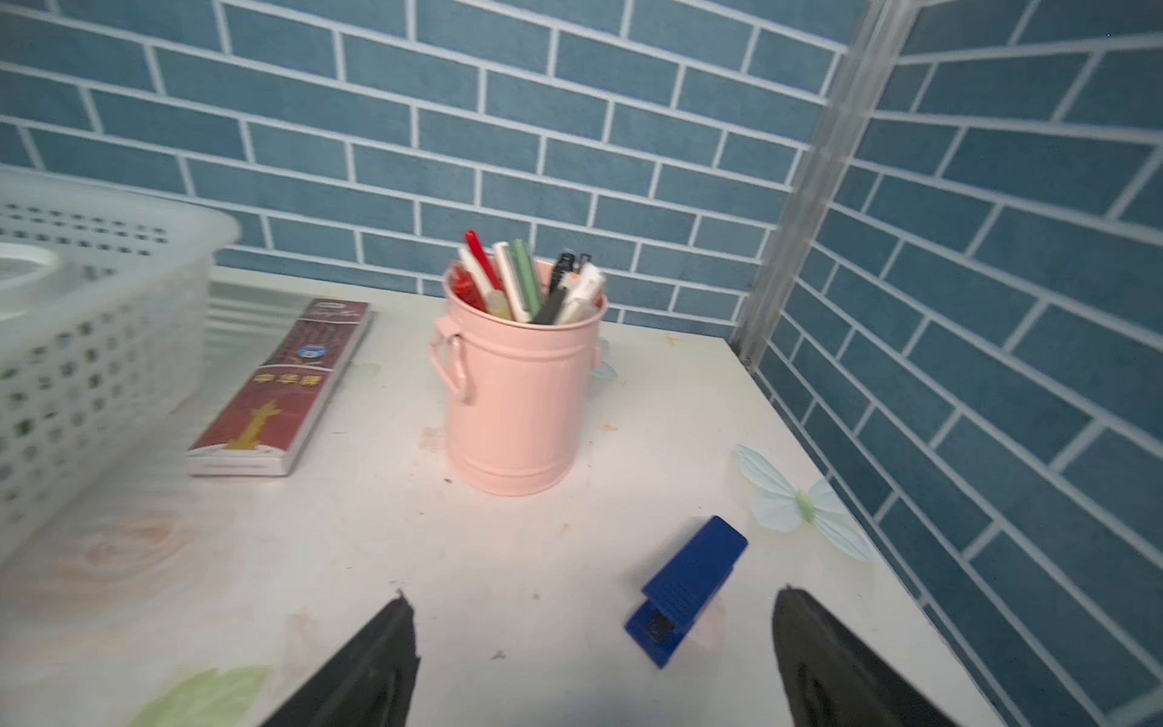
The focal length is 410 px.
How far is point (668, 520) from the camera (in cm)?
28.0
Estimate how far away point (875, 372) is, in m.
0.410
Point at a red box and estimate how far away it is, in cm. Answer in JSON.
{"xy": [283, 391], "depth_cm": 27.6}
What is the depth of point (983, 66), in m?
0.331
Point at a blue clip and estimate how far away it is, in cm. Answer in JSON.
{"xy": [690, 584], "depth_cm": 20.9}
